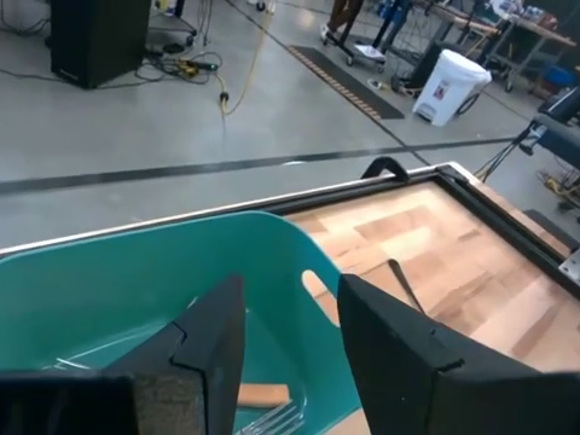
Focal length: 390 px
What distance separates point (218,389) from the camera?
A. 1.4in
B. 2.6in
B.
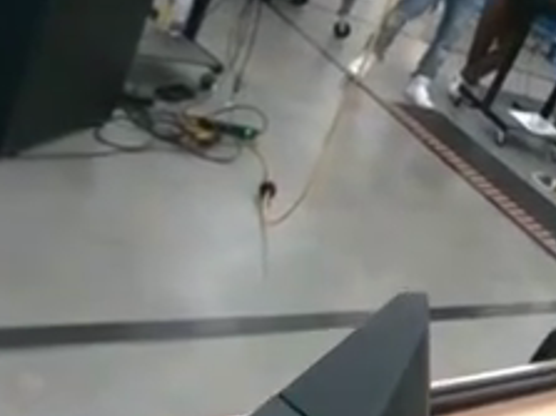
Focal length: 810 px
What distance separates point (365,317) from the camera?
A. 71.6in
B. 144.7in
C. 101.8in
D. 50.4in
C.
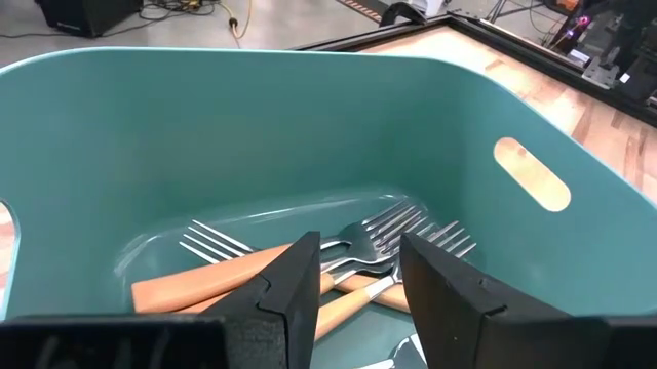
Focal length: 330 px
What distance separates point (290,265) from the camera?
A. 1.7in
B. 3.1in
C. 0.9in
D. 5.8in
B.
